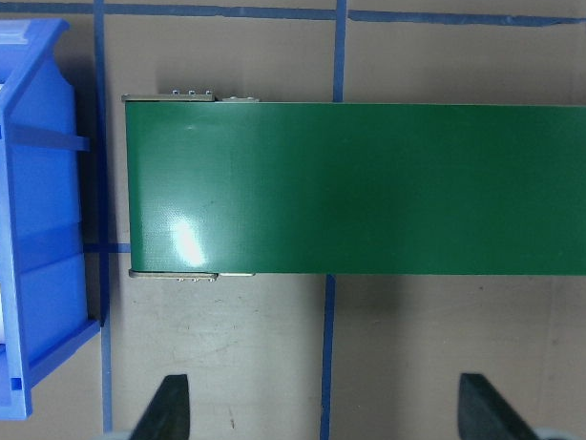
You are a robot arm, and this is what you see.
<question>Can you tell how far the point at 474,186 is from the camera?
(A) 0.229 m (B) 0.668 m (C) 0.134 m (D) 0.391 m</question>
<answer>D</answer>
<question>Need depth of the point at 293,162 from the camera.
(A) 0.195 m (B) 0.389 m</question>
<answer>B</answer>
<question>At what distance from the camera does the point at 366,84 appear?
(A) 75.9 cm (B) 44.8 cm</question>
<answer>B</answer>
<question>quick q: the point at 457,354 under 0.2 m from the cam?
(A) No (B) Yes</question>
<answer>A</answer>
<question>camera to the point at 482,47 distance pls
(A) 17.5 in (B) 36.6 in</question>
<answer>A</answer>
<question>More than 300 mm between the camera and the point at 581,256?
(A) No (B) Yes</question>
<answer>B</answer>
